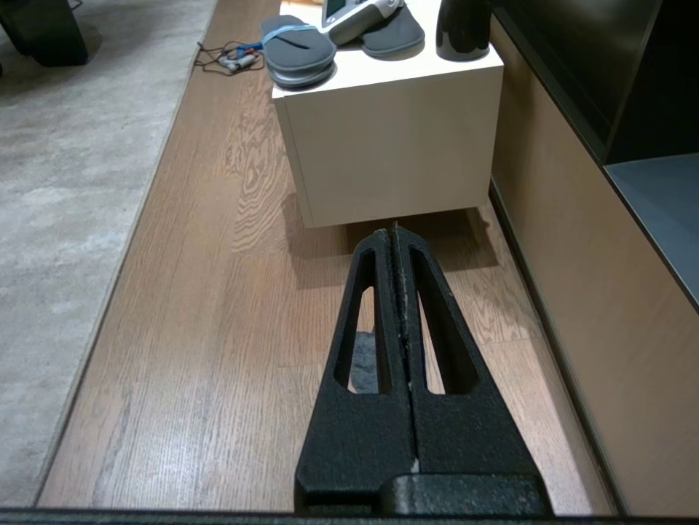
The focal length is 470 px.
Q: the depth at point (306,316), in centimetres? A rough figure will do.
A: It's roughly 95 centimetres from the lens.
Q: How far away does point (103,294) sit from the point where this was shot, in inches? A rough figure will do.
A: About 41 inches.
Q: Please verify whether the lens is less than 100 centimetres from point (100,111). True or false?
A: False.
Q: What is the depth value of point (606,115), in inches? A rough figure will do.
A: About 24 inches.
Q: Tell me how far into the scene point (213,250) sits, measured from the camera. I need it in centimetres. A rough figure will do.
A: The camera is 111 centimetres from point (213,250).
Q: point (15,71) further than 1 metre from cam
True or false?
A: True.
